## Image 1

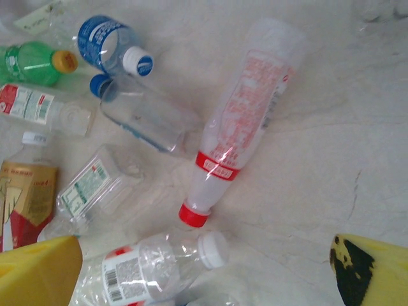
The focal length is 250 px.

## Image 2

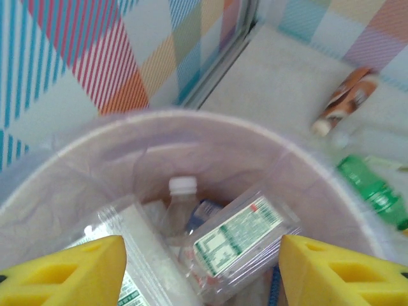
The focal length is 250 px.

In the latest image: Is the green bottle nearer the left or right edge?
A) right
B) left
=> A
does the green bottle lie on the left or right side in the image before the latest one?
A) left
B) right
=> A
